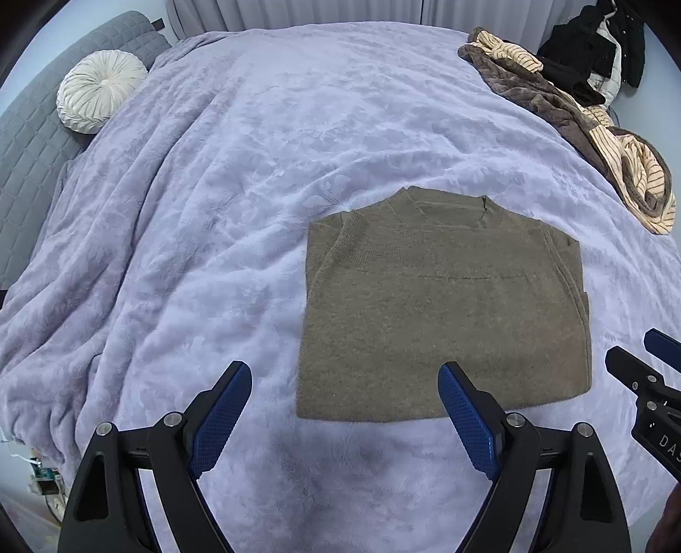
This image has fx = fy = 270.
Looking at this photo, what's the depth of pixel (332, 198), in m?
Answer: 0.393m.
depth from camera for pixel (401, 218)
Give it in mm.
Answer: 360mm.
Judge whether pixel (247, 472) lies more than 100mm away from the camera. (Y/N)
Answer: Y.
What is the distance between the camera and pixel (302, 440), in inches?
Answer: 10.4in.
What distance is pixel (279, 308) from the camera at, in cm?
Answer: 33.0cm.
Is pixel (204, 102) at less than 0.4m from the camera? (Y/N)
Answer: N.
